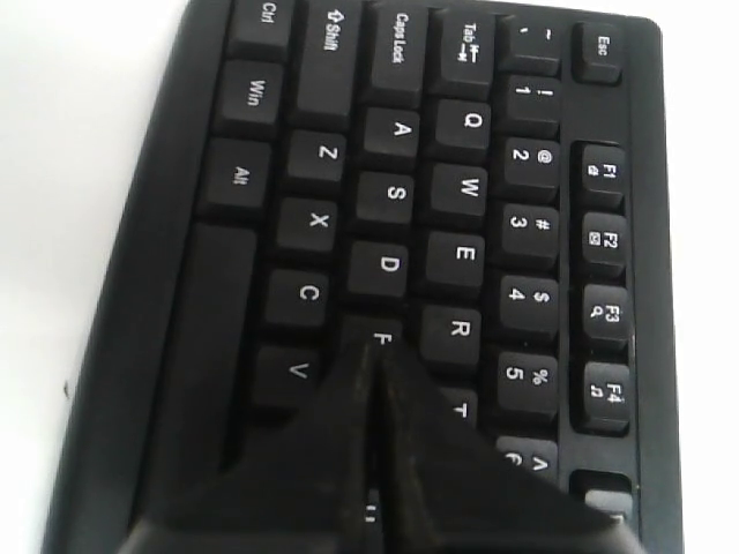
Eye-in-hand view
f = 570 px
Side offset from my fingertips to the keyboard at (432, 173)?

Right by 1.6 centimeters

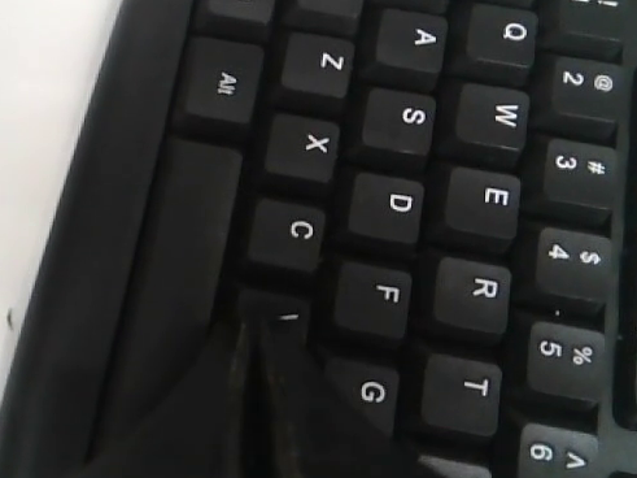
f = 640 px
Side offset from my fingertips to the keyboard at (383, 143)?

Right by 2.8 centimeters

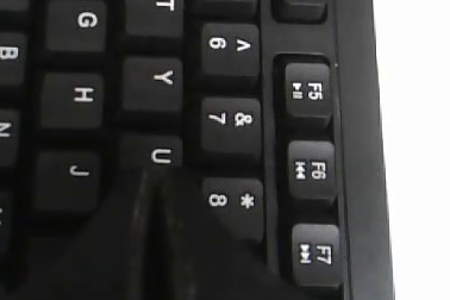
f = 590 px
Side offset from my fingertips to the keyboard at (58, 2)?

Left by 2.3 centimeters

